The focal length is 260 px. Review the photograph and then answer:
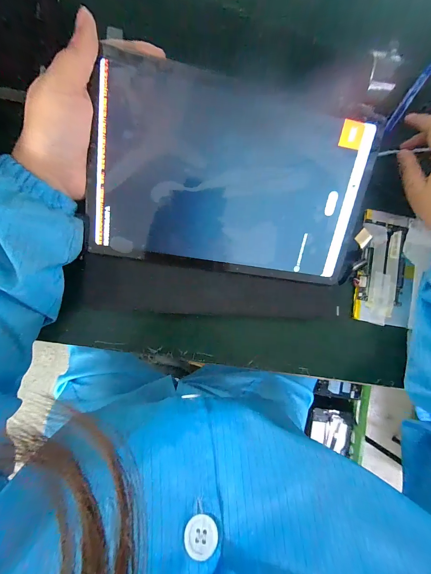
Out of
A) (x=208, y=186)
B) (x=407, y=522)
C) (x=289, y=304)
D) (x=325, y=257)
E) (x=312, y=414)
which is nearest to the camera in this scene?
(x=407, y=522)

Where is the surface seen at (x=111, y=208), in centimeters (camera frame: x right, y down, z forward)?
(-8.8, -6.6, 21.7)

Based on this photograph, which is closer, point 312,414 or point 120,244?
point 120,244

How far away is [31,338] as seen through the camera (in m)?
0.221

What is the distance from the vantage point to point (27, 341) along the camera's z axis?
0.217 meters

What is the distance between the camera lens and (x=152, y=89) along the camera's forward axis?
192 millimetres

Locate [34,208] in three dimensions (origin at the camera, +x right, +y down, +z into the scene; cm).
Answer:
(-12.7, -5.5, 17.9)

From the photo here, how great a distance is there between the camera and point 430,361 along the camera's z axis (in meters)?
0.268

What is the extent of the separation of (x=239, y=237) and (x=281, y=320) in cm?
10.5

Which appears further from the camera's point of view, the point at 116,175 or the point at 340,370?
the point at 340,370

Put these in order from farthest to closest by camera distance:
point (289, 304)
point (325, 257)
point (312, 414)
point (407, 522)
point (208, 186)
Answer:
point (312, 414), point (289, 304), point (325, 257), point (208, 186), point (407, 522)

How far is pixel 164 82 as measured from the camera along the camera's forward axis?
7.54 inches

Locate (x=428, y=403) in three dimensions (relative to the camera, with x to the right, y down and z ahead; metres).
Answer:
(0.214, 0.117, 0.257)

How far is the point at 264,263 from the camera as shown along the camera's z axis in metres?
0.254

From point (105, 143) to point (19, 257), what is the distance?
4.25 inches

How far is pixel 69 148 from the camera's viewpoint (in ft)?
0.608

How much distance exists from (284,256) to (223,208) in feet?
0.246

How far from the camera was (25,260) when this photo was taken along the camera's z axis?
17.9 cm

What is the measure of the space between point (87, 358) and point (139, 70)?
39.9 centimetres

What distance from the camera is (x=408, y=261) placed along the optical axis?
305 millimetres

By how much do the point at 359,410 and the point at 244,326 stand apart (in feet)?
2.686

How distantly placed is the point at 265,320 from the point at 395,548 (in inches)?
7.22
